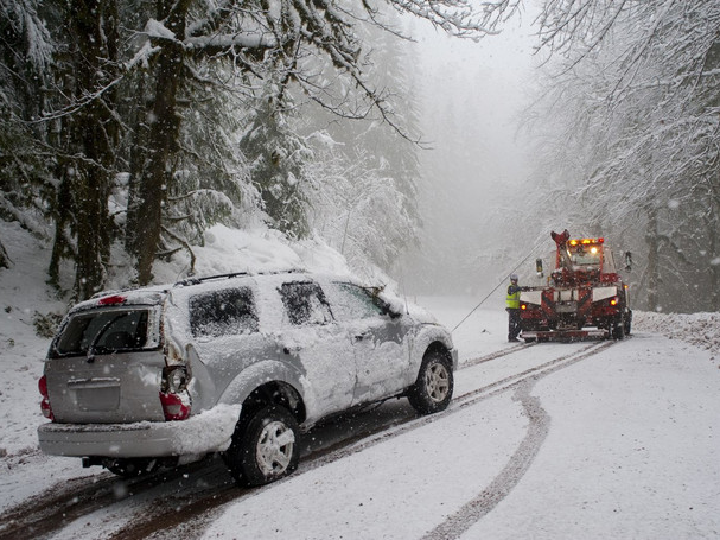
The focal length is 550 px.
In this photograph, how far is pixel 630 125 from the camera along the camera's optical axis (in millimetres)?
16048

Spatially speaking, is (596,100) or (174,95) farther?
(596,100)

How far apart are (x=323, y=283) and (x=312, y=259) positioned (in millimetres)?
11563

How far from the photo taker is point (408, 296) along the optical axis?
48.9 m

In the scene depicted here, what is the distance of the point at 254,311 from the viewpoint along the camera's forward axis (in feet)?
16.5

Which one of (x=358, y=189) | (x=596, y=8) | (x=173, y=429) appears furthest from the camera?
(x=358, y=189)

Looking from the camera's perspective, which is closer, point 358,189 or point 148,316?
point 148,316

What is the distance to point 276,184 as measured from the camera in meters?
16.7

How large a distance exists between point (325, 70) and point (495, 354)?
2441cm

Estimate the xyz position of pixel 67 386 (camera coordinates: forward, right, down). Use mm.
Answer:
(4547, -2417, 959)

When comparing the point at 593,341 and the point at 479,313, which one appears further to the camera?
the point at 479,313

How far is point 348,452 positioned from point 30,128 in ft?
30.4

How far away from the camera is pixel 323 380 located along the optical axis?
208 inches

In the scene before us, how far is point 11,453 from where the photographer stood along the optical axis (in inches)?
237

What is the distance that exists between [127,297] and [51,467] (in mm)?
2436

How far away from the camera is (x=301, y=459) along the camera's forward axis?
531cm

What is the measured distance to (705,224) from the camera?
87.8ft

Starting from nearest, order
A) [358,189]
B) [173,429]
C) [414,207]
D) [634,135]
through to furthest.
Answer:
[173,429], [634,135], [358,189], [414,207]

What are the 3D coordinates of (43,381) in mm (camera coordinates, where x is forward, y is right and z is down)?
(4722, -2713, 956)

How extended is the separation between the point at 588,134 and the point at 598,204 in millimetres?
8130

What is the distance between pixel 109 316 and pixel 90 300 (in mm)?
368

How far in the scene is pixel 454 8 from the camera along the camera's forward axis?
8.80 meters

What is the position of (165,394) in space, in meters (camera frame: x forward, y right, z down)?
(4.15, -1.46, 0.94)
